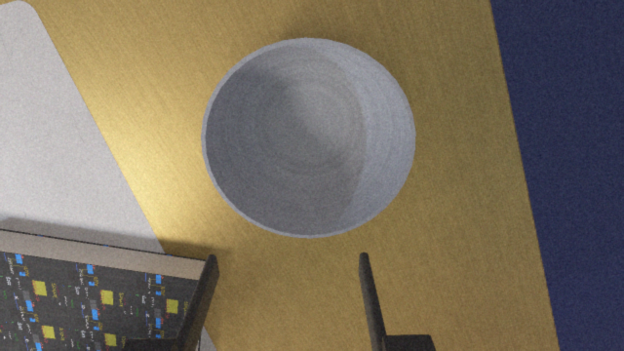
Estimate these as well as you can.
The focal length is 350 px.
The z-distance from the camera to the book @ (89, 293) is 34.7 cm.
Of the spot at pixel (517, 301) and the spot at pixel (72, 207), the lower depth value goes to the spot at pixel (72, 207).
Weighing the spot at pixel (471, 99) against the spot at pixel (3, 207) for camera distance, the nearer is the spot at pixel (471, 99).
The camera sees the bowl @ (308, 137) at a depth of 30.2 cm.
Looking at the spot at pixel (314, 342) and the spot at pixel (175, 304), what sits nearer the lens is the spot at pixel (175, 304).
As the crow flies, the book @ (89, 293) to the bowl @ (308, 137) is 27.1 cm.
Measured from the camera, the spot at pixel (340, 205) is 29.4 cm away.
